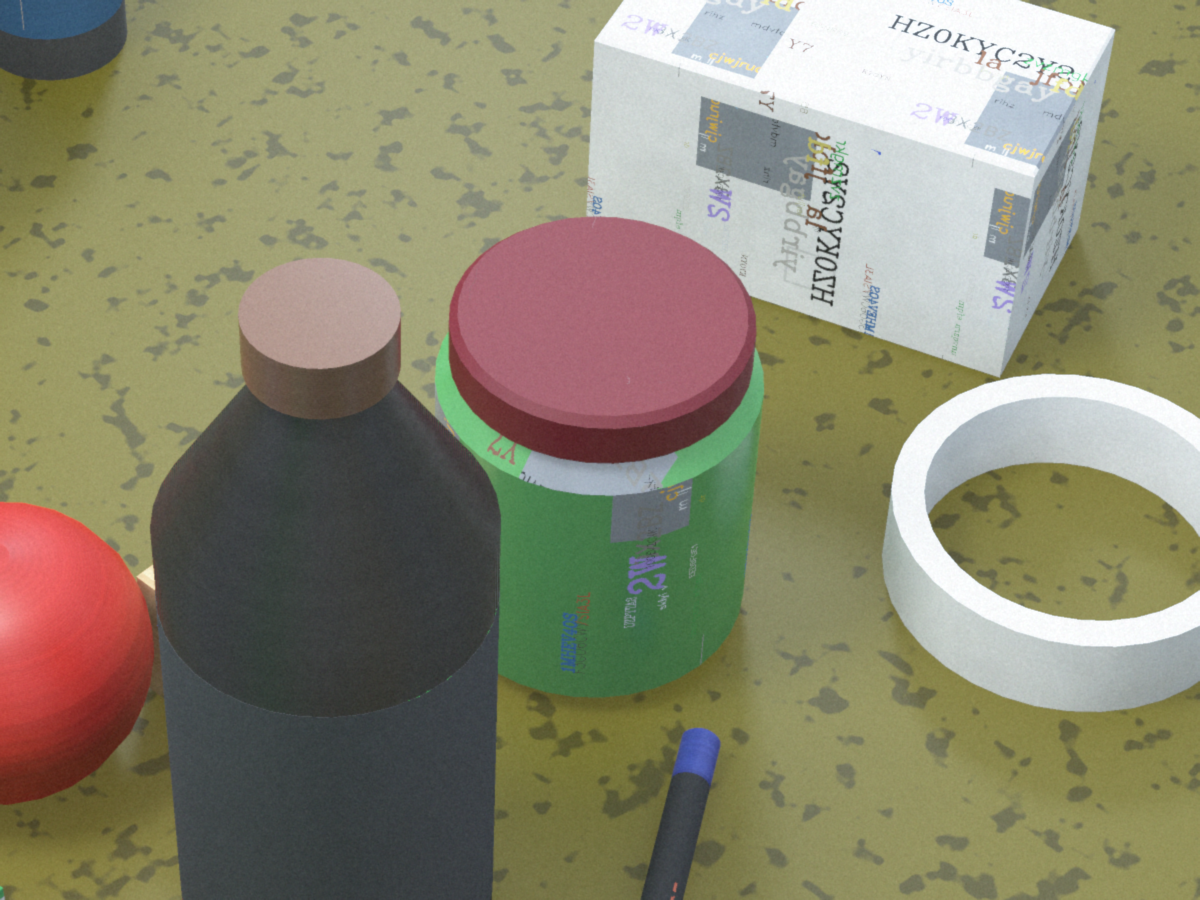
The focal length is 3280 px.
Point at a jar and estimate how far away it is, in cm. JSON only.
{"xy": [608, 446], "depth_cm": 72.4}
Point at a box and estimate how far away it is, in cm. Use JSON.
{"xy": [858, 153], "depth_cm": 83.9}
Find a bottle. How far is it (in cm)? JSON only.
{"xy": [329, 617], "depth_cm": 62.2}
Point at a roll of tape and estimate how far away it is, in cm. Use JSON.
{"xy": [1007, 629], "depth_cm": 77.7}
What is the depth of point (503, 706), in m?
0.785
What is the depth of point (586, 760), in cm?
77.4
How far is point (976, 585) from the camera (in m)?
0.786
